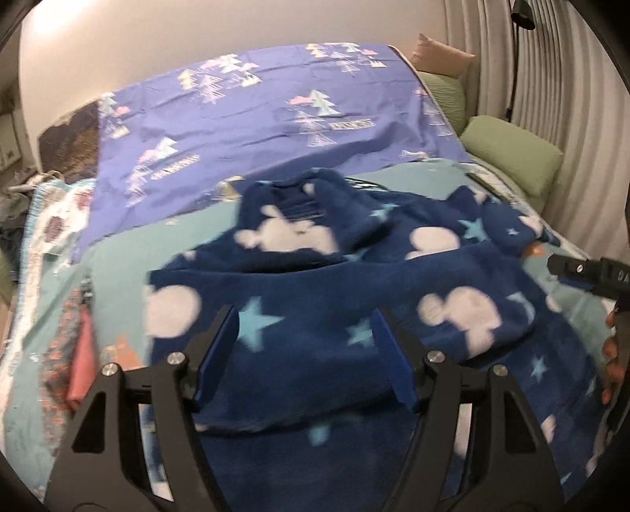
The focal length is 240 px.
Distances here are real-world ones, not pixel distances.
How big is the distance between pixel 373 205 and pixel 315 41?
1099 mm

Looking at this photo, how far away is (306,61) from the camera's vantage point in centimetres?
80.4

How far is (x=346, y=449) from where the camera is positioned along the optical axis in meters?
0.111

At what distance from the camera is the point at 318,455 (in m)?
0.109

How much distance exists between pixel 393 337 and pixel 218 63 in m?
1.152

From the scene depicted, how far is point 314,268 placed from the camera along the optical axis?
0.763ft

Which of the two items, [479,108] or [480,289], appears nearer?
[480,289]

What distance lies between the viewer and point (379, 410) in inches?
5.07

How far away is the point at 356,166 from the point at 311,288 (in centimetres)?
53.4

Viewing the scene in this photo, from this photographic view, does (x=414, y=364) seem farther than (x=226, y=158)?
No

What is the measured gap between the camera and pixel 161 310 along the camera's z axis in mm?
192

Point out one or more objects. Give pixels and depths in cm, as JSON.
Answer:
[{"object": "purple sheet", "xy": [256, 118], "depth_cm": 69.6}, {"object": "teal bed cover", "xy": [130, 252], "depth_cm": 35.6}, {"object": "dark blue fleece garment", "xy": [354, 284], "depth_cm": 20.5}]

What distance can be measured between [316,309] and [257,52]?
44.04 inches

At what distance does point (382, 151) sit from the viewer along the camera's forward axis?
0.699 metres

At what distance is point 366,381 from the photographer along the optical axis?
13.4cm

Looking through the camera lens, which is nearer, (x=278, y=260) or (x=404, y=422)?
(x=404, y=422)

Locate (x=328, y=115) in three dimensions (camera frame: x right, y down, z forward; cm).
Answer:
(8.0, -45.5, 72.8)

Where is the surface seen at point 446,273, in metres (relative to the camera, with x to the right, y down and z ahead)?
(0.132, 0.022, 0.197)
